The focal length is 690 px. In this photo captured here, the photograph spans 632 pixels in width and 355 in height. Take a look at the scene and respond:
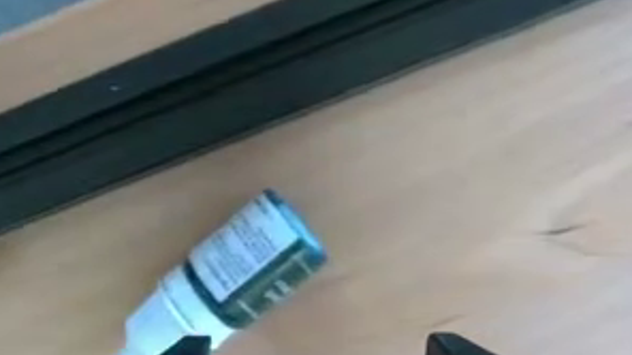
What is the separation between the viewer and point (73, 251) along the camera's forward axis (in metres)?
0.147

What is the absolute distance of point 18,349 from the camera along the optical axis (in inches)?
5.73

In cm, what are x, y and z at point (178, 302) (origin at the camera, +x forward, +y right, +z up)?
(13.7, -2.8, -2.5)

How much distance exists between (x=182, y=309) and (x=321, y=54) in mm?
57

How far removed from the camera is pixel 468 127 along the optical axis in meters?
0.153

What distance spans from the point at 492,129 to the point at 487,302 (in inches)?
1.46

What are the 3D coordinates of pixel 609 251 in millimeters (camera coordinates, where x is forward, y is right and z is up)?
(155, 62, -16)

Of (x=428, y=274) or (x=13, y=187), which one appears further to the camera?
(x=428, y=274)

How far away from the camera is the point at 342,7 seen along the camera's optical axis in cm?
13.3

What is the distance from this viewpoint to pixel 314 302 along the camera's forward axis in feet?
0.494

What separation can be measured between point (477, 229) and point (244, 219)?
51 mm

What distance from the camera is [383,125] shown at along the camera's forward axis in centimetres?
15.2

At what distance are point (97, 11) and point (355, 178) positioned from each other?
0.216 feet

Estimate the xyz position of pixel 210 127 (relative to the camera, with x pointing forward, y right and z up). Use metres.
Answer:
(0.132, -0.020, 0.009)

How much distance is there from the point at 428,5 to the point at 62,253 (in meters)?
0.091

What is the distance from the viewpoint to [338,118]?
0.496 feet

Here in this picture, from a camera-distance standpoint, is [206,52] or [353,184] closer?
[206,52]

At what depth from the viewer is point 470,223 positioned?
6.03 inches

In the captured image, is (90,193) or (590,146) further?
(590,146)

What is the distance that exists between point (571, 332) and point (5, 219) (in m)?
0.121

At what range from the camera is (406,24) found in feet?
0.446
